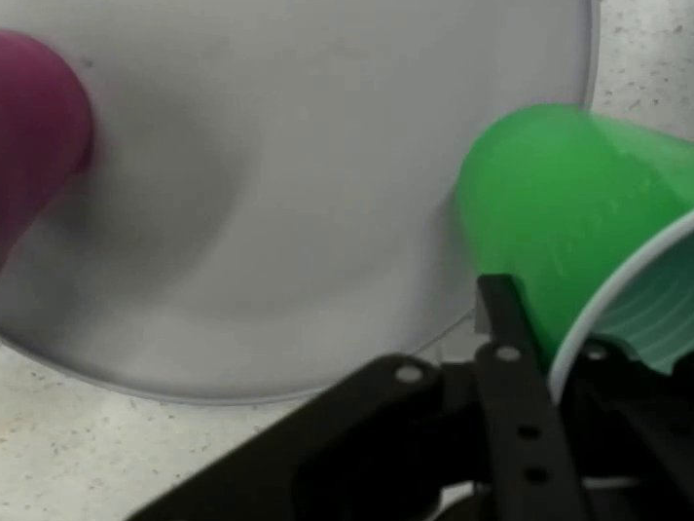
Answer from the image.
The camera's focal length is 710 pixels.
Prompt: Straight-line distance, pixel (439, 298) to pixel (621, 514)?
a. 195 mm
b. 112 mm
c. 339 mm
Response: a

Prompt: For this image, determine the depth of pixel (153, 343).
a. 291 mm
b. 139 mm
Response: a

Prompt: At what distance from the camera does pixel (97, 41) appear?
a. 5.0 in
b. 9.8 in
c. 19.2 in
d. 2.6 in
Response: b

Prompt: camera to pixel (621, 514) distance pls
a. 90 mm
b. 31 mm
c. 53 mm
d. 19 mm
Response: a

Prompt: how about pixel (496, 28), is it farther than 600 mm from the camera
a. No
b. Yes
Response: a

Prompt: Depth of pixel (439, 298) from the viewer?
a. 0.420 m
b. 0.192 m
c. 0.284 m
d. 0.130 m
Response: c

